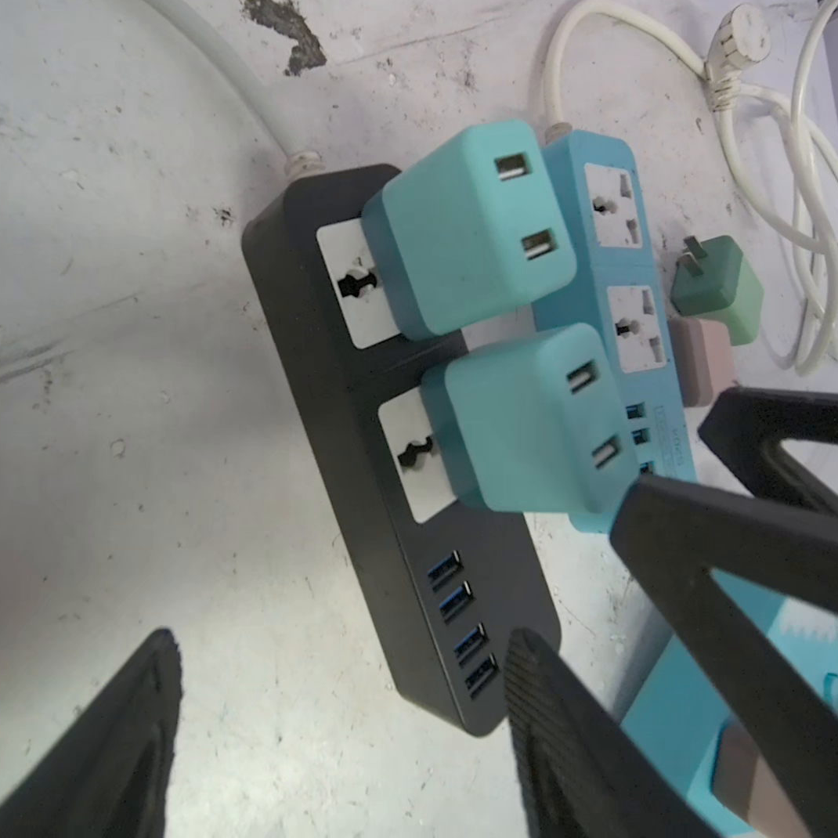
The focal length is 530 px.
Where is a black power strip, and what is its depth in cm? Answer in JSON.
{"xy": [450, 575], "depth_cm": 15.5}
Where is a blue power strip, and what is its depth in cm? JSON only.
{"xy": [612, 297], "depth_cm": 21.6}
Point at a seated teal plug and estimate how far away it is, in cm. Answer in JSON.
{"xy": [523, 402], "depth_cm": 12.8}
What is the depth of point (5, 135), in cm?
13.8
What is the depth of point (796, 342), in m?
0.383
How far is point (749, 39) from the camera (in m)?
0.329
